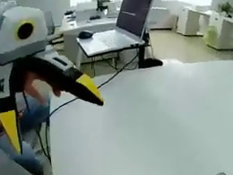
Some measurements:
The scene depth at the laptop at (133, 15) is 0.93 meters.
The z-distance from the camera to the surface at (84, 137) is 0.49 meters.
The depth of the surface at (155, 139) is 0.46 meters.
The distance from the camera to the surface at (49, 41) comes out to 3.46 meters.
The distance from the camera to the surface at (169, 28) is 4.97 meters.
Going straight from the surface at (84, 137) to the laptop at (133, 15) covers 0.68 meters.
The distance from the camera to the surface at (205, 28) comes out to 4.26 meters.
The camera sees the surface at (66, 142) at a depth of 0.48 meters.
